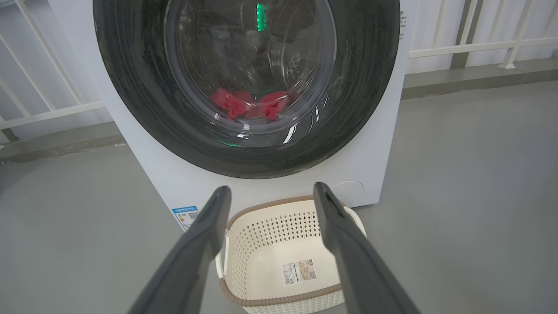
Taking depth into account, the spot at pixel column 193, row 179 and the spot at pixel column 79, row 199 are 71.3 cm apart.
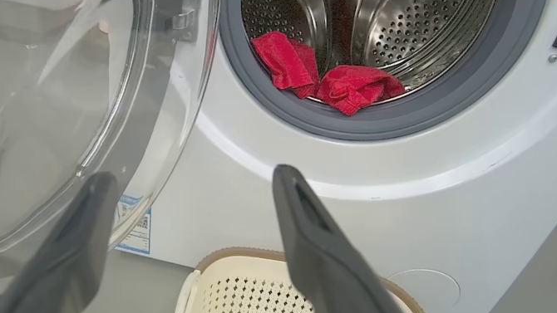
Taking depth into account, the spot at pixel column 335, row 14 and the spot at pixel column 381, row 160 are 32.7 cm apart.
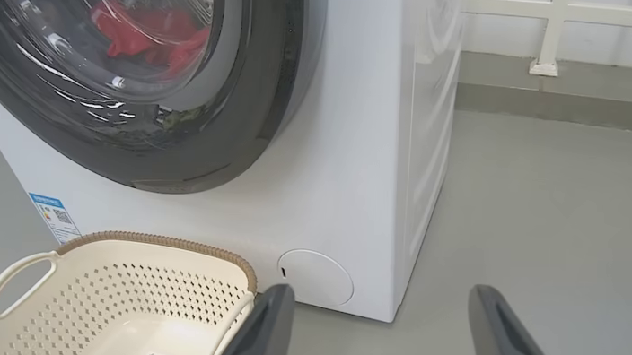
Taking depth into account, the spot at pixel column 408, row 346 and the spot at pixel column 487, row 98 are 72.2 cm apart.
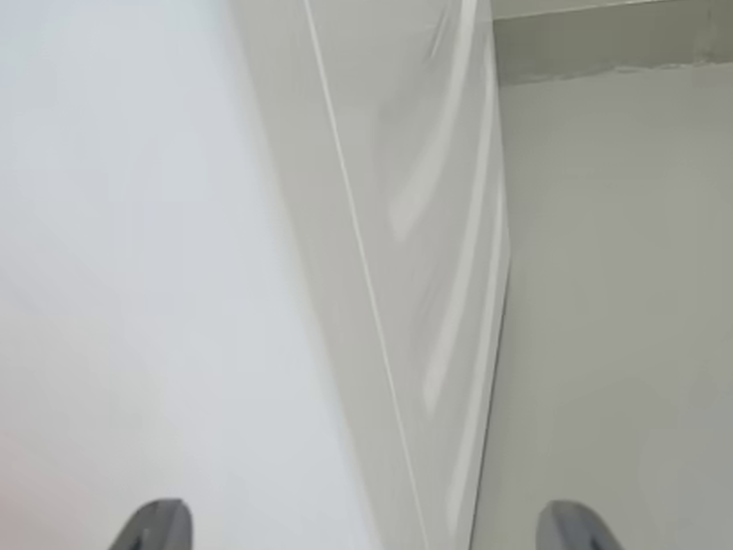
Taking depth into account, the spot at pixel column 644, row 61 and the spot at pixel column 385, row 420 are 71.5 cm apart.
